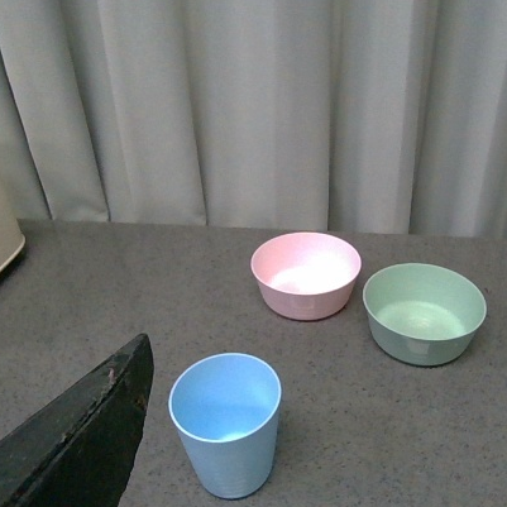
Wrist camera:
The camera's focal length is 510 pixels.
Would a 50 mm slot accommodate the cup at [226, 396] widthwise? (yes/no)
No.
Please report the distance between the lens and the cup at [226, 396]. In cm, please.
39.3 cm.
